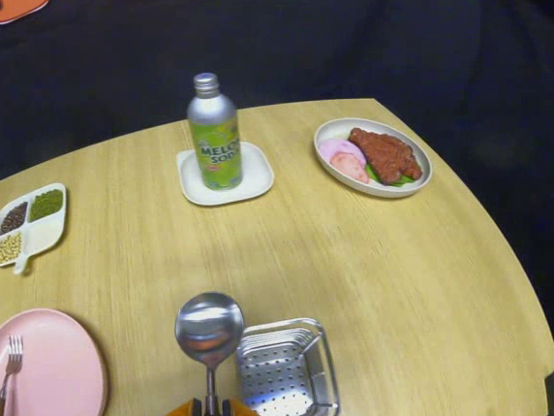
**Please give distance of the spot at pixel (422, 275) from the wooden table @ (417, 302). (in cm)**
4.2 centimetres

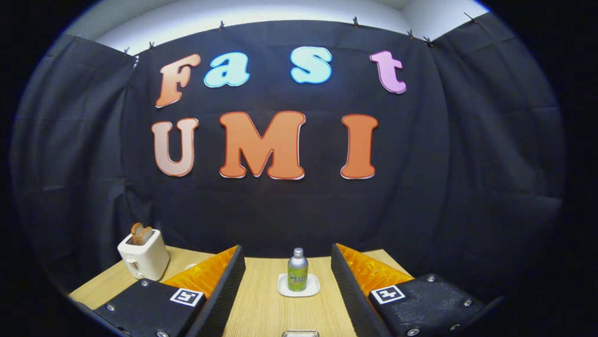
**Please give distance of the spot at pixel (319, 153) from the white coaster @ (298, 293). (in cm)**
58.6 centimetres

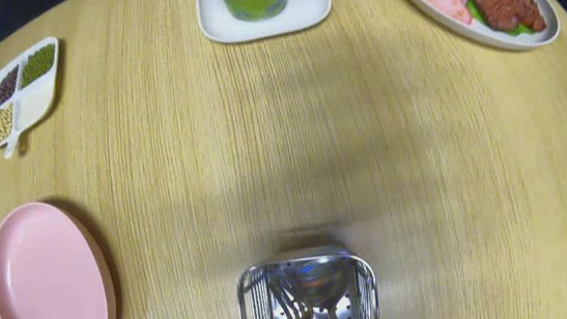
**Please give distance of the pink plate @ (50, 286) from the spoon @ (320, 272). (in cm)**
29.8 centimetres

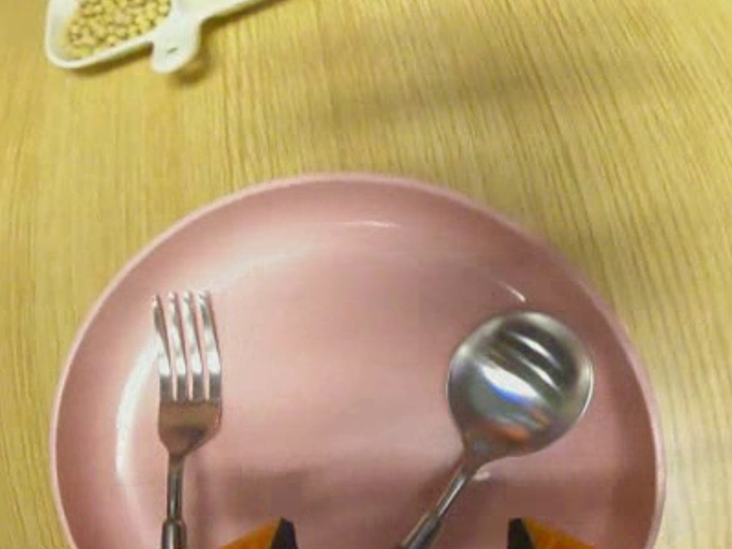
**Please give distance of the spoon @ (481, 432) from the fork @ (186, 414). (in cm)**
10.8 centimetres

